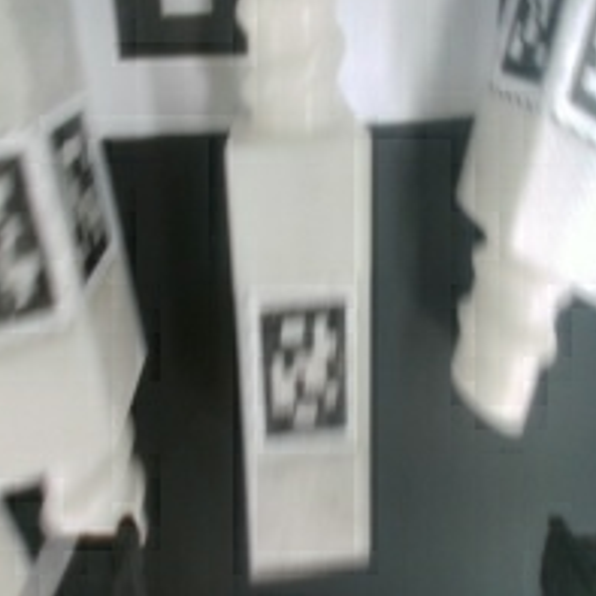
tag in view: yes
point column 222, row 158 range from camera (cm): 13.2
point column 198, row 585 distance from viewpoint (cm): 16.0
